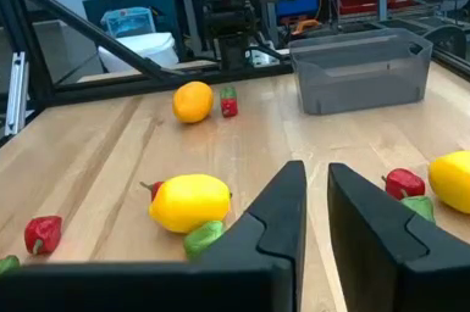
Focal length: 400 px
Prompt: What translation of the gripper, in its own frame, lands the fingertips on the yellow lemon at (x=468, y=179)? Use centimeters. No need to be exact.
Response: 14 centimeters right, 11 centimeters down, 19 centimeters forward

